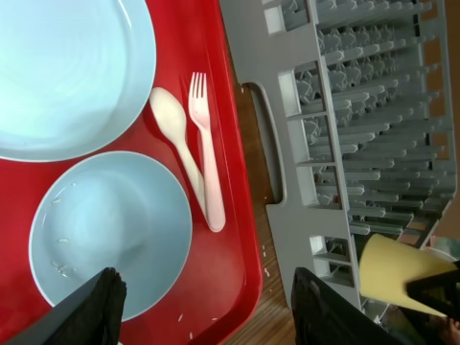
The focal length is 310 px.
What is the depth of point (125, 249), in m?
0.26
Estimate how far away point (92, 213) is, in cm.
24.7
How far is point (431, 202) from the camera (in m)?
0.59
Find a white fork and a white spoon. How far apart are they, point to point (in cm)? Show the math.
White fork: pixel (198, 90), depth ≈ 31.3 cm
White spoon: pixel (168, 110), depth ≈ 28.6 cm
Gap in the image plane ≈ 3.8 cm
Depth gap = 31.3 − 28.6 = 2.7 cm
Straight-line distance = √(gap in the image plane² + depth gap²) = √(3.8² + 2.7²) = 4.7 cm
